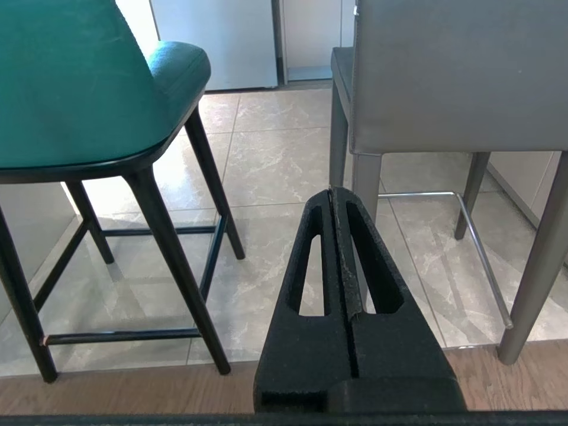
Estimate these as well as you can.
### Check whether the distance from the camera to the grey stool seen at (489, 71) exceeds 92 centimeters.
No.

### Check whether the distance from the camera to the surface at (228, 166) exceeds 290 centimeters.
No.

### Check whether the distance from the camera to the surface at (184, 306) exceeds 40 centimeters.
Yes.

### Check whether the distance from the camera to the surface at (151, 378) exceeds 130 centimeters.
No.

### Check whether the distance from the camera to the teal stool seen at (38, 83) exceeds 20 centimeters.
Yes.

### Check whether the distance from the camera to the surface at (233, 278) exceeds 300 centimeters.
No.

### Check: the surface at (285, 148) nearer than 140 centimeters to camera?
No.

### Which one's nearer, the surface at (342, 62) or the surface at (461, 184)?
The surface at (342, 62).

